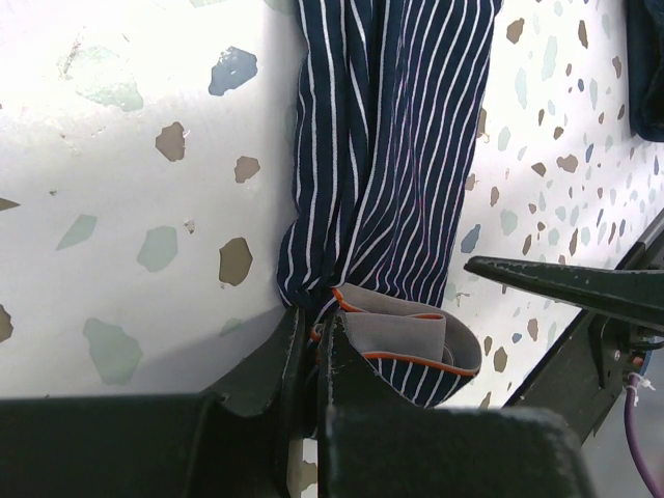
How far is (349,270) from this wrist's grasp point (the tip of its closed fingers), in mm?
22

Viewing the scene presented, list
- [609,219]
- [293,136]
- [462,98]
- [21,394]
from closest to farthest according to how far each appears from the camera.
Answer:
[21,394] → [293,136] → [462,98] → [609,219]

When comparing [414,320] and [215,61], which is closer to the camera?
[215,61]

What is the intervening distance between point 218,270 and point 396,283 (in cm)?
7.5

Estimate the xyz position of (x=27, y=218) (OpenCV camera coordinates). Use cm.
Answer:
(-7.8, -0.8, 10.0)

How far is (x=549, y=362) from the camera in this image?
0.965ft

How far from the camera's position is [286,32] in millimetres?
135

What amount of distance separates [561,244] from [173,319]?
263mm

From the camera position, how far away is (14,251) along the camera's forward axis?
99 millimetres

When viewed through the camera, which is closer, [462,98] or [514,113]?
[462,98]

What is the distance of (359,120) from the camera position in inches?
5.52

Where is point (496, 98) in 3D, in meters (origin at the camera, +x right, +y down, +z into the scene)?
(0.083, -0.081, 0.212)

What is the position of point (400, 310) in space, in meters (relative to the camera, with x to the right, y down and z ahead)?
(0.025, 0.023, 0.162)

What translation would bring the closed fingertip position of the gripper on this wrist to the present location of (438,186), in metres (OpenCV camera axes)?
(0.052, -0.053, 0.028)

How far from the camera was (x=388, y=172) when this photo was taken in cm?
15.2

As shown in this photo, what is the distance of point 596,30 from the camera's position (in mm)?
270

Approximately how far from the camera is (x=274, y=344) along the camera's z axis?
106 mm

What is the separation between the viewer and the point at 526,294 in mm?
262

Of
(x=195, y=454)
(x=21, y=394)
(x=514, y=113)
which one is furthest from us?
(x=514, y=113)

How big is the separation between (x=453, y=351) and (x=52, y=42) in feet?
0.544

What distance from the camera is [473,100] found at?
0.577 feet

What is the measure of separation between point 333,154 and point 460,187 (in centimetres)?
7.2

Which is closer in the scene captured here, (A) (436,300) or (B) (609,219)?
(A) (436,300)

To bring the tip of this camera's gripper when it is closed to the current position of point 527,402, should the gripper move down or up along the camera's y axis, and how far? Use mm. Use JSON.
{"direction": "down", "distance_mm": 80}

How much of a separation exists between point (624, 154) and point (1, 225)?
0.402 meters

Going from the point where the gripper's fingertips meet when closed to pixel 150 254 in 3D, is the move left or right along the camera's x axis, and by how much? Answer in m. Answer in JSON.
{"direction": "left", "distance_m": 0.047}
